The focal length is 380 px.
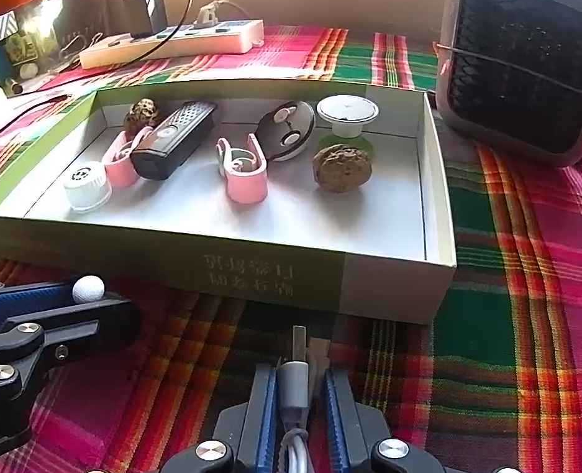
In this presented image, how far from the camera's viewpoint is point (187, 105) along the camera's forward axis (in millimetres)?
238

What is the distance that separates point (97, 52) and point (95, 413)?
1.607 ft

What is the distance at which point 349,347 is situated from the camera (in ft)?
0.449

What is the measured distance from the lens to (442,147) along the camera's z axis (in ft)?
0.775

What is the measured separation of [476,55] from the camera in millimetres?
202

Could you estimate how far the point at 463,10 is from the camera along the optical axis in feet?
0.631

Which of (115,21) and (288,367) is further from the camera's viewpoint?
(115,21)

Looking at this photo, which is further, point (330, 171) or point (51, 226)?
point (330, 171)

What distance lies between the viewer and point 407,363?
0.427ft

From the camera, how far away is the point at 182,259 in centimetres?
14.1

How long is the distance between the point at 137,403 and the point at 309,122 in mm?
166

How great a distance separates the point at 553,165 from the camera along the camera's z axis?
0.216m

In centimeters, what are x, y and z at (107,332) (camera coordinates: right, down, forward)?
(-6.5, 3.2, 12.0)

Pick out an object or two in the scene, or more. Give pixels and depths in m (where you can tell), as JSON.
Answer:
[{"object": "charger", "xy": [145, 12], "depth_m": 0.406}, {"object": "white USB cable", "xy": [296, 422]}, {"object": "shallow green-sided cardboard box", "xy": [274, 276], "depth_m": 0.137}, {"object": "dark space heater", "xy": [526, 62], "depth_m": 0.185}]

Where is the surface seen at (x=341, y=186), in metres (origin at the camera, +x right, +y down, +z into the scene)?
(0.025, -0.025, 0.190)

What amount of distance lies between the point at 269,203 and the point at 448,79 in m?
0.149

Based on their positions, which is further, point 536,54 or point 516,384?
point 536,54

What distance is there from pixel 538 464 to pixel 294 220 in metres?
0.151
